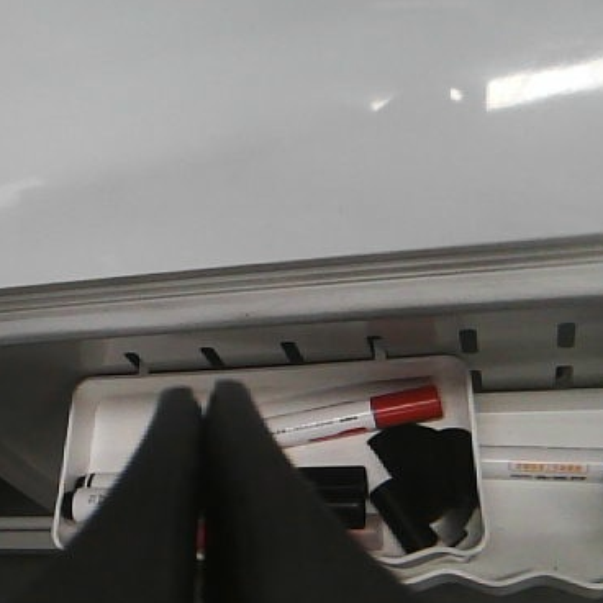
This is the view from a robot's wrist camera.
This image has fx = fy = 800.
Advance the TCP 0.1 m along its approach direction: would it remain short of the marker at x=539, y=464? -> yes
To aim straight at the marker at x=539, y=464, how far up or down in the gripper's frame should the gripper travel (meters)? -> 0.152 m down
To grab the marker at x=539, y=464, do I steer left or right? -> right
